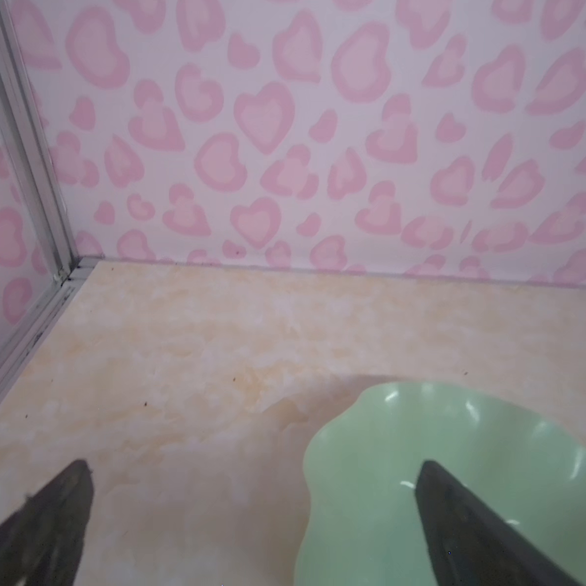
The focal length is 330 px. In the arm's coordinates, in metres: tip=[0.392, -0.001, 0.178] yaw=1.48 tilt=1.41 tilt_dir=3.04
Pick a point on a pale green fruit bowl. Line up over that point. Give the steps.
Pale green fruit bowl: pixel (580, 513)
Where the gripper would land: below the picture
Offset right in the picture ~ 0.221 m
Offset up in the picture ~ 0.044 m
Picture right, in the arm's axes = (cos(yaw), sin(yaw)) = (cos(1.48), sin(1.48)) = (0.091, 0.996)
Picture up, in the arm's axes = (-sin(yaw), cos(yaw)) = (-0.996, 0.091)
Move = offset right * picture right + offset up * picture up = 0.221 * (0.091, 0.996) + 0.044 * (-0.996, 0.091) = (-0.024, 0.224) m
New position = tip + move = (0.392, -0.001) + (-0.024, 0.224) = (0.368, 0.223) m
Length of the move = sqrt((-0.024)**2 + 0.224**2) = 0.225 m
Lined up before the move (within 0.02 m)? 0.225 >= 0.02, so no
